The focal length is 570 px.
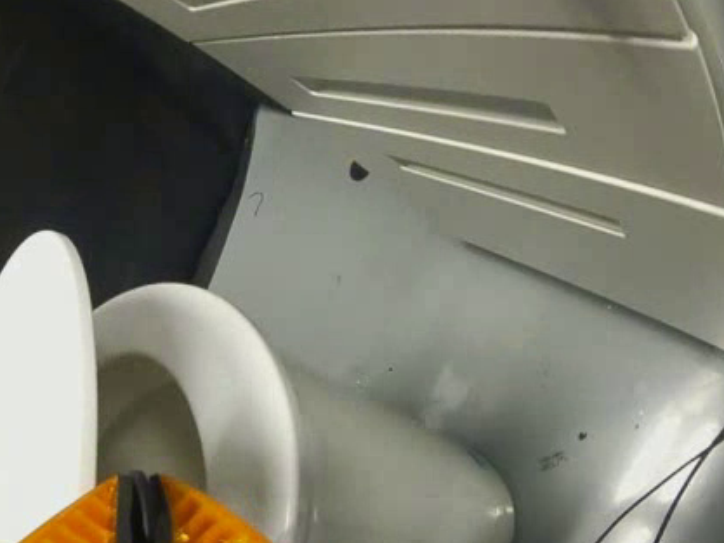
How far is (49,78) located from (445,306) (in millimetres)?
810

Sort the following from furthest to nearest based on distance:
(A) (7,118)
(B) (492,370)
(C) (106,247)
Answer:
(C) (106,247), (A) (7,118), (B) (492,370)

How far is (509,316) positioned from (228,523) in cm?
58.8

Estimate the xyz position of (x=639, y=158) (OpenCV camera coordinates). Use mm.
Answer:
(134, -54, 239)

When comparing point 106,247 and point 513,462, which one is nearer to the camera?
point 513,462

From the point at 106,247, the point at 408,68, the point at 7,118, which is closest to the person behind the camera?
the point at 408,68

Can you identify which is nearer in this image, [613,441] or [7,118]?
[613,441]

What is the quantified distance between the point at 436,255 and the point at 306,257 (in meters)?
0.26

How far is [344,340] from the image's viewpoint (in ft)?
2.69

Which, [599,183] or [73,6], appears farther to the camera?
[73,6]

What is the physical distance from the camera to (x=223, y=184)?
1.16 metres

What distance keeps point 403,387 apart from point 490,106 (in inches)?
20.15

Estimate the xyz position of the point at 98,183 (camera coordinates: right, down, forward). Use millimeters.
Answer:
(-480, -190, 955)

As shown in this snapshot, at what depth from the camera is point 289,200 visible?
104.0 cm

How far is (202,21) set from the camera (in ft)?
1.12

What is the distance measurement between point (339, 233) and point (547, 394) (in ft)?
1.53

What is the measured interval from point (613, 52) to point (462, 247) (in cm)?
57.7

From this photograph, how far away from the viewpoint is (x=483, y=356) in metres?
0.67

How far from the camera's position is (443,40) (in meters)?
0.23

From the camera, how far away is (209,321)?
273mm

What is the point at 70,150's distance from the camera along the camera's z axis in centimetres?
91.0

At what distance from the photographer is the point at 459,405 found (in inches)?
26.09

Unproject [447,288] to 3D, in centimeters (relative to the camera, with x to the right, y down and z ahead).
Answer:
(11.3, 2.6, 74.4)
